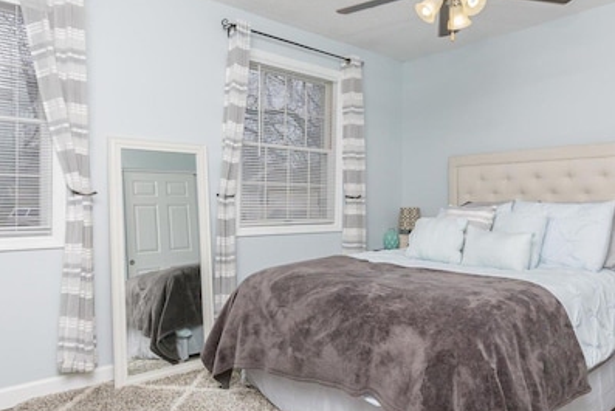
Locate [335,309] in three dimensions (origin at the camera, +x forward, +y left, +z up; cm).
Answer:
(217, -13, -47)

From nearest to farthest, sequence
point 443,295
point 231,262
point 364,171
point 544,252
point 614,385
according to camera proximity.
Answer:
point 443,295
point 614,385
point 544,252
point 231,262
point 364,171

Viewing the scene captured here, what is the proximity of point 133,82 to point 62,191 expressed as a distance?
85 centimetres

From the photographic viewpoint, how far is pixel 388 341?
6.16 feet

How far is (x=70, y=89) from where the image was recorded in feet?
9.65

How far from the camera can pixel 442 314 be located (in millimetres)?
1847

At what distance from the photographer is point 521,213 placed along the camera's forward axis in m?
3.13

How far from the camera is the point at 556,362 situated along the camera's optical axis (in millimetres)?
1870

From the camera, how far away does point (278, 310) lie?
2.45 m

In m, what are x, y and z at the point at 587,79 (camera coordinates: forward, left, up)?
(3.46, -2.16, 0.97)

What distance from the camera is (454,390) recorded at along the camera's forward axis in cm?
162

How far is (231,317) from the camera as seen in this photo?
2742mm

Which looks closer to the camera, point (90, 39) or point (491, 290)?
point (491, 290)

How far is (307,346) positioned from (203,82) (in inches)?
87.1

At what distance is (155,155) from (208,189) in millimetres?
448

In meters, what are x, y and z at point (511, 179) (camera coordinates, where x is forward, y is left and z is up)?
(3.80, -1.70, 0.22)

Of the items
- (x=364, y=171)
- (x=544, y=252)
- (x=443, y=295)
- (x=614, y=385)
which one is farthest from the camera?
(x=364, y=171)

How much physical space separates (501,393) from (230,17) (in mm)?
3225

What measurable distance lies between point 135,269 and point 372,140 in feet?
8.34

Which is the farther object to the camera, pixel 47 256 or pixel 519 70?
pixel 519 70

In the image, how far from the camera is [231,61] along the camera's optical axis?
11.9 ft

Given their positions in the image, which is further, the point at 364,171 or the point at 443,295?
the point at 364,171

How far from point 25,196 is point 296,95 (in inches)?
87.9
